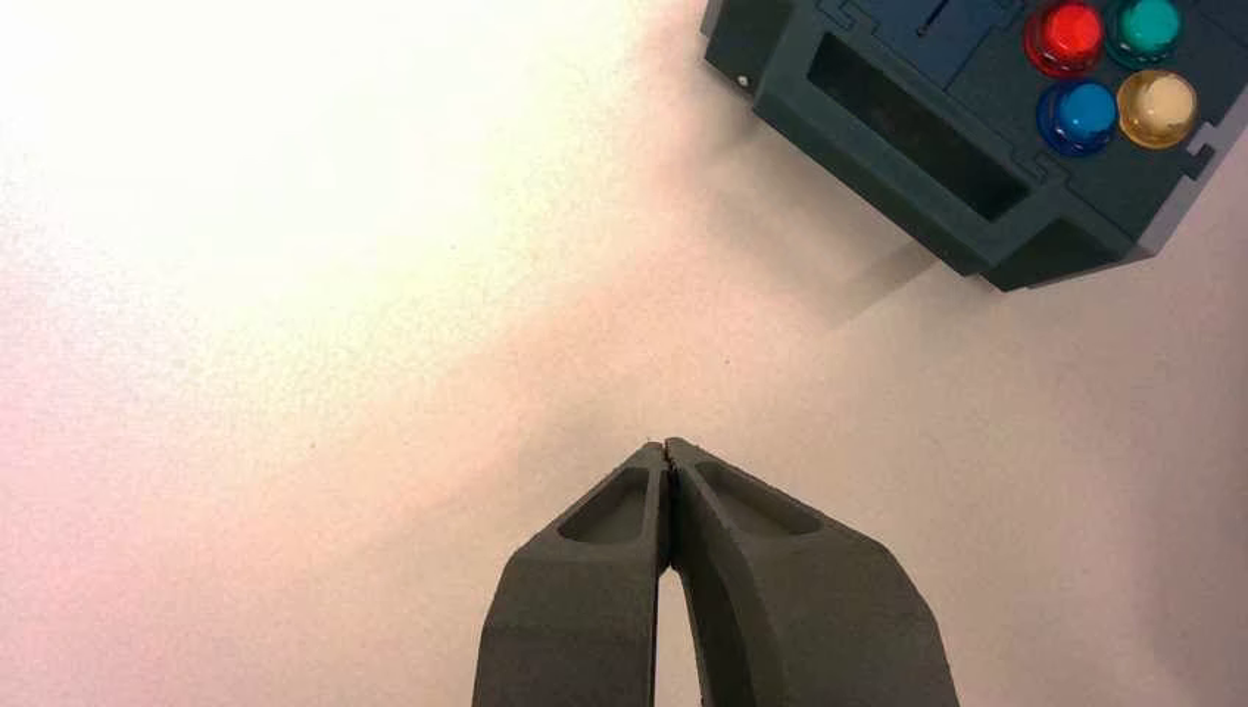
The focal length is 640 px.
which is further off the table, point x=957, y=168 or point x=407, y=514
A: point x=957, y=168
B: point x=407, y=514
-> A
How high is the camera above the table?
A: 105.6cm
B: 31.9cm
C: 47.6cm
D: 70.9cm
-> B
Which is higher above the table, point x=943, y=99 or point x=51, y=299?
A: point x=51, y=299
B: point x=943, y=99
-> B
